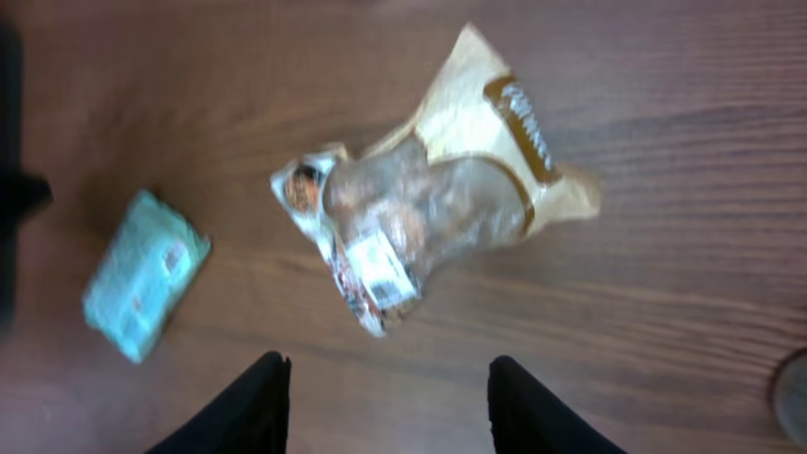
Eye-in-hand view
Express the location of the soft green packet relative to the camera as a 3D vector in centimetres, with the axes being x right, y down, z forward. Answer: [-20.6, 2.3, 34.7]
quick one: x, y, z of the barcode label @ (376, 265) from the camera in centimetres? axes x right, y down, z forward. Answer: [-1.6, 2.7, 28.0]
